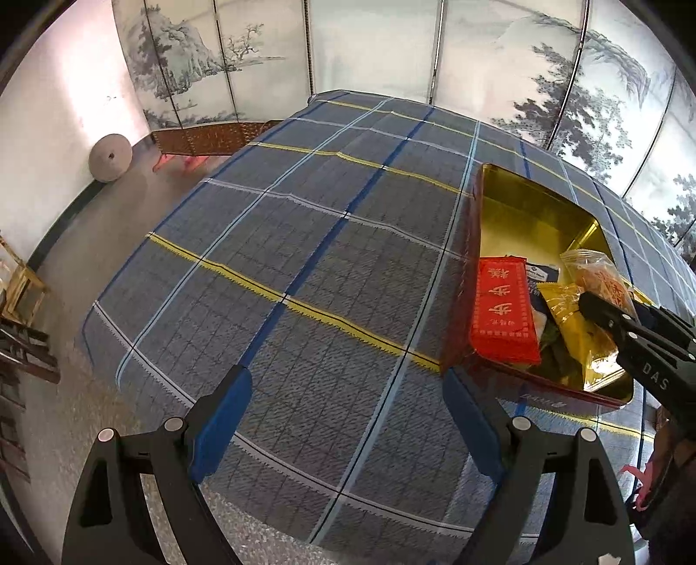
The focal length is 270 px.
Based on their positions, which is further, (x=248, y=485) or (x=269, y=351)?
(x=269, y=351)

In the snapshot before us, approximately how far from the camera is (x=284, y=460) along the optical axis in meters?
0.143

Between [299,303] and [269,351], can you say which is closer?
[269,351]

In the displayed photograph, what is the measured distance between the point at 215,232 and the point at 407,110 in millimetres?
443

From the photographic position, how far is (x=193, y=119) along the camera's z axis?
1.154 meters

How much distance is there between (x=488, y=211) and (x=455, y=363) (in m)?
0.201

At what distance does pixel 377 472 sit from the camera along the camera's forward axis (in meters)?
0.140

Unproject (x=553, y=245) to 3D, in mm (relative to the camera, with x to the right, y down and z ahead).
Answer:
(244, -59, 243)

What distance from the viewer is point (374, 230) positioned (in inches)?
9.65

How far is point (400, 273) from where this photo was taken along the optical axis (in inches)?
8.65

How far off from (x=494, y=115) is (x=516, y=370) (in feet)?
3.338

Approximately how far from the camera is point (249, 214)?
26.1 centimetres

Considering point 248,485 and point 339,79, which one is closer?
point 248,485

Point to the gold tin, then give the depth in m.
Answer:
(535,217), 0.262 m

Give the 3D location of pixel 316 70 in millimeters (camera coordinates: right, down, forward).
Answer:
(-122, -904, 787)

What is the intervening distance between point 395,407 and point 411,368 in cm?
3.0

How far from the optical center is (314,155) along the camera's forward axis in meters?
0.323

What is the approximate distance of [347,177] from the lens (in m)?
0.292

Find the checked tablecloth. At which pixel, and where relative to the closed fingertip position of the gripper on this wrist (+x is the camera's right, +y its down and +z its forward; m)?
(305,270), offset (-0.035, -0.056, 0.091)
